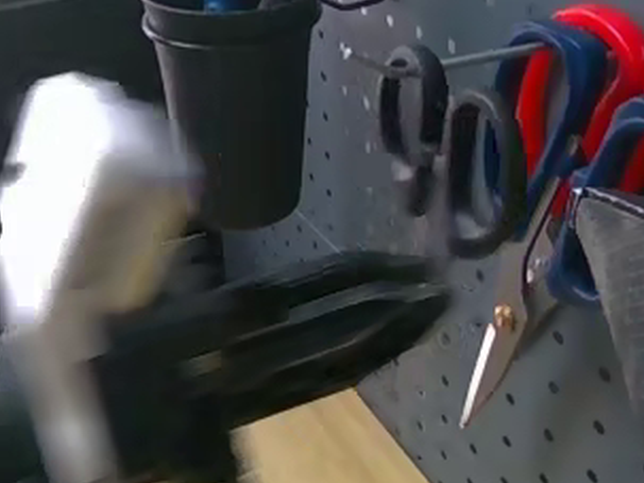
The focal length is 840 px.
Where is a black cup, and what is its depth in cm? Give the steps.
Pixel: (232, 67)
Edges: (167, 101), (306, 84)
Size in the image = √((306 - 167)² + (101 - 84)²) = 140 px
Real size ≈ 6.5 cm
Distance = focal length × real size / size in the image = 840 × 6.5 / 140 = 39.0 cm
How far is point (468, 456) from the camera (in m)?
0.401
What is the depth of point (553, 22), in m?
0.254
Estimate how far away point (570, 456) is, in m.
0.320
